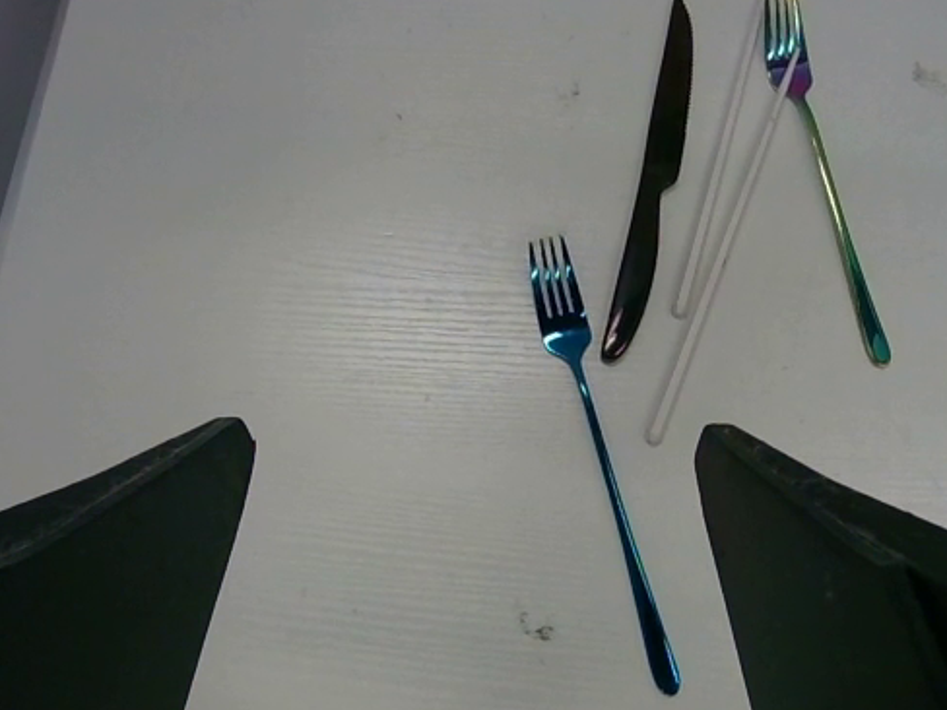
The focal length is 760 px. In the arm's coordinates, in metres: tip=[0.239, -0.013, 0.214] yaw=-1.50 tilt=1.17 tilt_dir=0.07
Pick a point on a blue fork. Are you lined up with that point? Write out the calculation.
Blue fork: pixel (554, 280)
Going straight down, the gripper lands at: (484, 517)
Error right in the image ≈ 0.033 m
Error up in the image ≈ 0.114 m
Image right, in the arm's axes = (cos(yaw), sin(yaw)) = (cos(-1.50), sin(-1.50)) = (0.071, -0.997)
Image up, in the arm's axes = (-sin(yaw), cos(yaw)) = (0.997, 0.071)
Move = error right × image right + error up × image up = 0.033 × (0.071, -0.997) + 0.114 × (0.997, 0.071) = (0.116, -0.025) m
Goal = tip + move = (0.239, -0.013) + (0.116, -0.025) = (0.355, -0.038) m
Distance to move = √(0.116² + (-0.025)²) = 0.119 m
Lined up (within 0.02 m)? 0.119 ≥ 0.02, so no
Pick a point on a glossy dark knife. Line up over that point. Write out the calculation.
Glossy dark knife: pixel (666, 136)
Going straight down, the gripper lands at: (484, 517)
Error right in the image ≈ 0.093 m
Error up in the image ≈ 0.194 m
Image right, in the arm's axes = (cos(yaw), sin(yaw)) = (cos(-1.50), sin(-1.50)) = (0.071, -0.997)
Image up, in the arm's axes = (-sin(yaw), cos(yaw)) = (0.997, 0.071)
Move = error right × image right + error up × image up = 0.093 × (0.071, -0.997) + 0.194 × (0.997, 0.071) = (0.200, -0.079) m
Goal = tip + move = (0.239, -0.013) + (0.200, -0.079) = (0.439, -0.092) m
Distance to move = √(0.200² + (-0.079)²) = 0.215 m
Lined up to begin with (within 0.02 m)? 0.215 ≥ 0.02, so no
